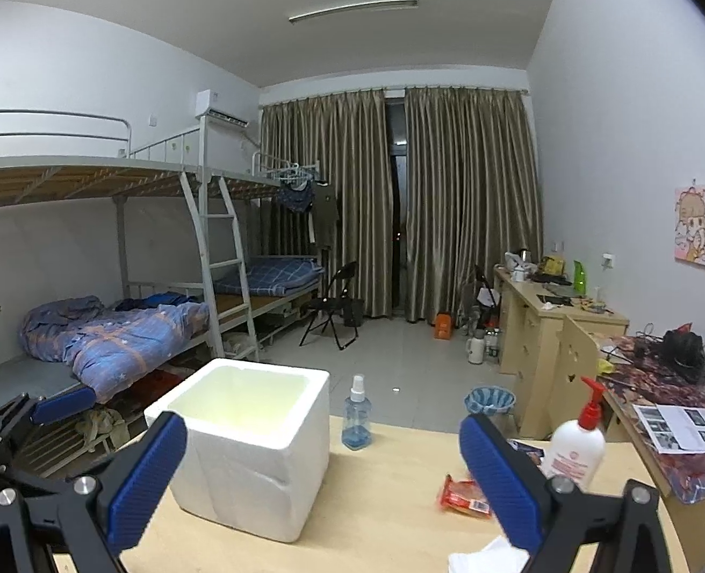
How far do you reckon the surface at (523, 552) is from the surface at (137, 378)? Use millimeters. Just about 1550 millimeters.
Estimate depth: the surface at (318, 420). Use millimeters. Around 372 millimeters.
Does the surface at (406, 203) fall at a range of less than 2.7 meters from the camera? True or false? false
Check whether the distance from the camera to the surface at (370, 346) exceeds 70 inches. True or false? true
